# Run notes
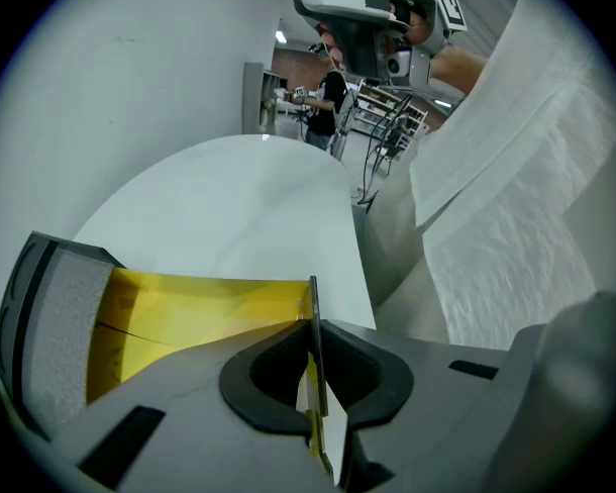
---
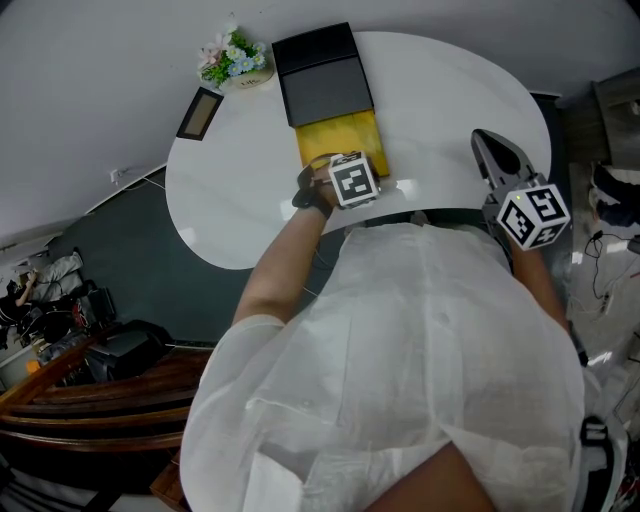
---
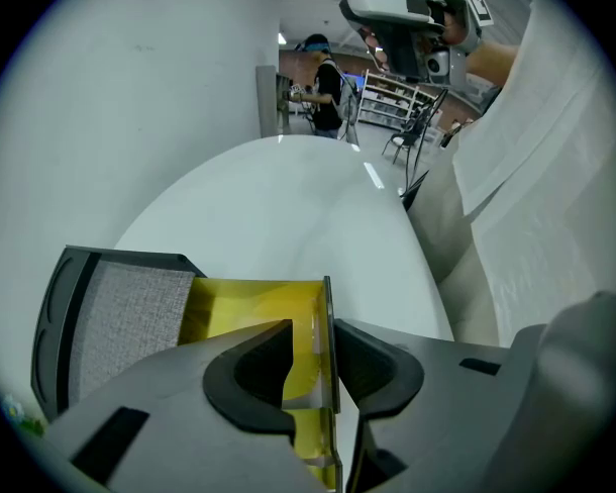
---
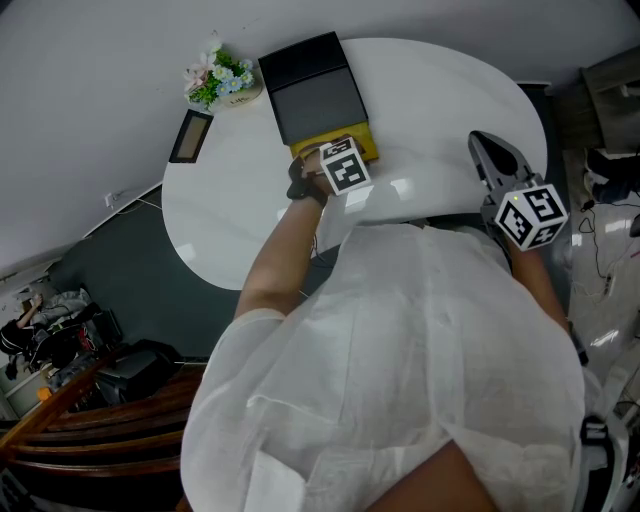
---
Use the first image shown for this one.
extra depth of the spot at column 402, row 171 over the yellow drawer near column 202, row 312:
4.6in
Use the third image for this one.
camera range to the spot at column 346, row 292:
6.3in
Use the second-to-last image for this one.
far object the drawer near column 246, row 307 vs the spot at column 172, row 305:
the drawer near column 246, row 307
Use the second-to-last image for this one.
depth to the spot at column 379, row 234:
8.2in
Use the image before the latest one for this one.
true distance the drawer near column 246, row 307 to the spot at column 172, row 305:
2.6in
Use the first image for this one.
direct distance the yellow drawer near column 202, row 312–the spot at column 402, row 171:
14.8in
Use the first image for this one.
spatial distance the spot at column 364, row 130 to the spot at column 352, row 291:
225.8in
